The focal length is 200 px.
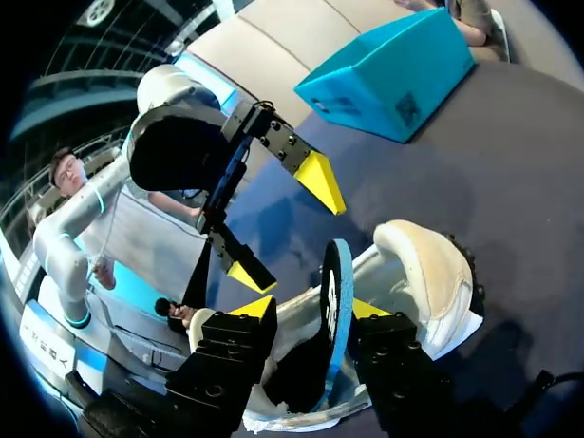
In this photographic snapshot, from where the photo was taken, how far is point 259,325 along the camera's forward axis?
0.267 ft

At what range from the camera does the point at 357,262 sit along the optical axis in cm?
12.3

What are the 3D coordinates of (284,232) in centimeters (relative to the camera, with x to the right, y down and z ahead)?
(-1.5, 2.6, 39.7)

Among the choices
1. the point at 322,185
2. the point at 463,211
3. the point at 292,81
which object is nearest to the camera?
the point at 322,185

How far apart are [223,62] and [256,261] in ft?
6.298

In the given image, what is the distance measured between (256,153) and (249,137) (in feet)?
6.095

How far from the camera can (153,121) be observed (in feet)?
0.326

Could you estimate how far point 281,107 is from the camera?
1663 millimetres

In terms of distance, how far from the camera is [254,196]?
2.227 feet

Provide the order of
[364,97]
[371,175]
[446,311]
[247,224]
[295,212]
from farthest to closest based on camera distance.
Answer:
[247,224], [295,212], [371,175], [364,97], [446,311]

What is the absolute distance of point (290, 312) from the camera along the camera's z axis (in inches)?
4.95

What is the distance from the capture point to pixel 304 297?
129mm

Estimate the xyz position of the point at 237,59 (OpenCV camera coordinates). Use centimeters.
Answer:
(-53.0, -144.5, 134.3)

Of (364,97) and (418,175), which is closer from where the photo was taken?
(418,175)

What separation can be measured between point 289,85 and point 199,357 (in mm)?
2051

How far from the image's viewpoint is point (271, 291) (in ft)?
1.082

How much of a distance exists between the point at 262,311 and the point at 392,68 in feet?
1.002

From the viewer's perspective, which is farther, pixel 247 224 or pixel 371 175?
pixel 247 224

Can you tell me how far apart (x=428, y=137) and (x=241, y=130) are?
25.4cm

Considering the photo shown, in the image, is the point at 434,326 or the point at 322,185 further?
the point at 322,185

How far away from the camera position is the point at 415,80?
0.198 m

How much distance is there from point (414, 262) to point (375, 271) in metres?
0.057

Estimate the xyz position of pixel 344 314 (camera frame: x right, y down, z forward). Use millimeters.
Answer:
(19, 36, 68)
